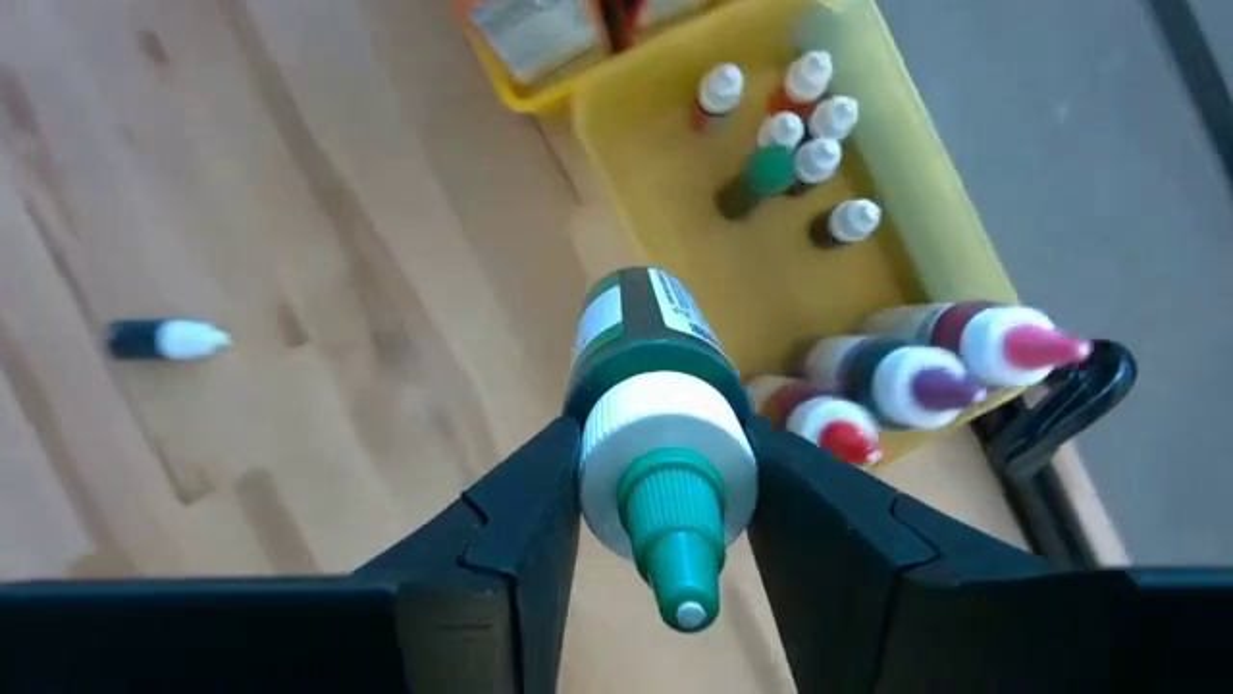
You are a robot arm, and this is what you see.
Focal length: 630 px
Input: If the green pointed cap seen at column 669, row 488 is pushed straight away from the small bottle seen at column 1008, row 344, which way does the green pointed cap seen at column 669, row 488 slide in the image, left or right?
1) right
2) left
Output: 2)
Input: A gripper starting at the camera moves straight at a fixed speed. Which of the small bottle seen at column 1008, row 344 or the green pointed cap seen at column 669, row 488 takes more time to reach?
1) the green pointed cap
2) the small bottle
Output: 2)
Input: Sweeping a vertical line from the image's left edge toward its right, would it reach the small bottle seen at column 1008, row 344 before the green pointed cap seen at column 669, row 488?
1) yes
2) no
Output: 2)
